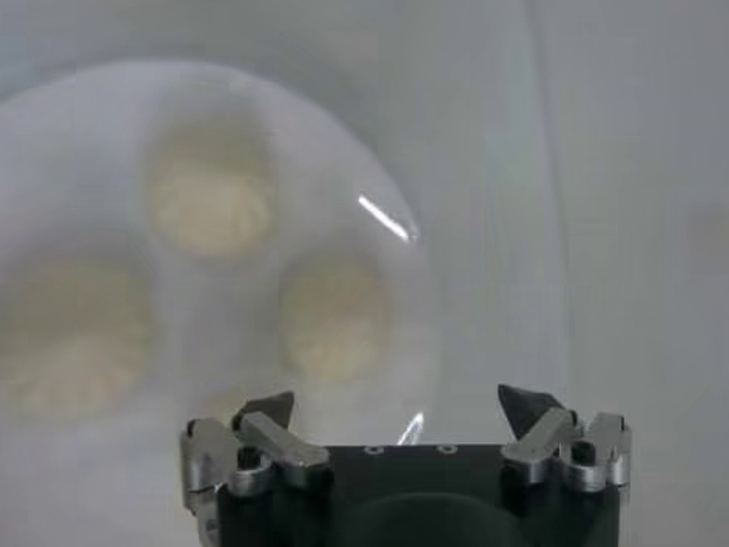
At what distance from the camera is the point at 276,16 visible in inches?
14.21

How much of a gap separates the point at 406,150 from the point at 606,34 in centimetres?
23.2

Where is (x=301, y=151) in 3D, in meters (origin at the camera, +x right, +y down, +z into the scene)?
(-0.042, -0.081, 0.343)

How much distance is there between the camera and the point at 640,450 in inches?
18.06

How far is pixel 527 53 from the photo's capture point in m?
0.49

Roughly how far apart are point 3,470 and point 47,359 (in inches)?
2.17

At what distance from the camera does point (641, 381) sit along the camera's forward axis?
454mm

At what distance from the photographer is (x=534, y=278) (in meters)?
0.47

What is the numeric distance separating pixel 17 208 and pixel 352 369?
0.22m

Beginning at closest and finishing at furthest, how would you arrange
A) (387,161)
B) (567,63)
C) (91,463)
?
(91,463) < (387,161) < (567,63)

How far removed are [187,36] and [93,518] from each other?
0.29 meters

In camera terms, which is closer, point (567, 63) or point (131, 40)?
point (131, 40)

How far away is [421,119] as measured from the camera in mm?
417

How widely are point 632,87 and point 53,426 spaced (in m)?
0.50

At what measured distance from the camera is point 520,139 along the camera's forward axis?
1.562 ft

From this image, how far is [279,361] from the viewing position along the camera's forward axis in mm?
330

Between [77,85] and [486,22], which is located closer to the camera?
[77,85]

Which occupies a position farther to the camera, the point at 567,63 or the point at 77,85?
the point at 567,63

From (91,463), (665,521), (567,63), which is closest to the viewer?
(91,463)

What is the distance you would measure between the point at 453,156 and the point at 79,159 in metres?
0.28

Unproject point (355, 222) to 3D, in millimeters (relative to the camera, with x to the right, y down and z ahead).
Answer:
(-6, -36, 361)

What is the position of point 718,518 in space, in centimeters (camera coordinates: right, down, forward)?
(29.5, 20.4, 40.8)

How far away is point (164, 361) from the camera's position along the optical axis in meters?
0.29
